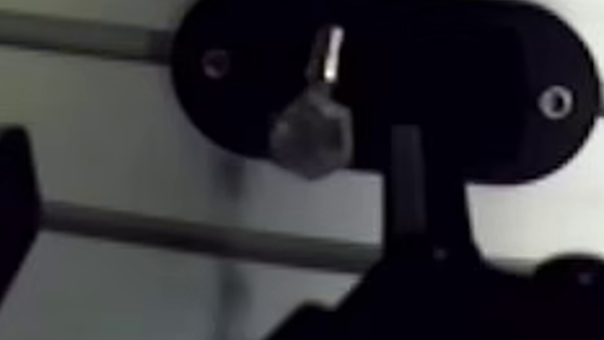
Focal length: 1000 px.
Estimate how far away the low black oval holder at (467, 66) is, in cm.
24.2
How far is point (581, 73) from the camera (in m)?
0.236
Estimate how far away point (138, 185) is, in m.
0.253
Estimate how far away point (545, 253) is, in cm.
25.6
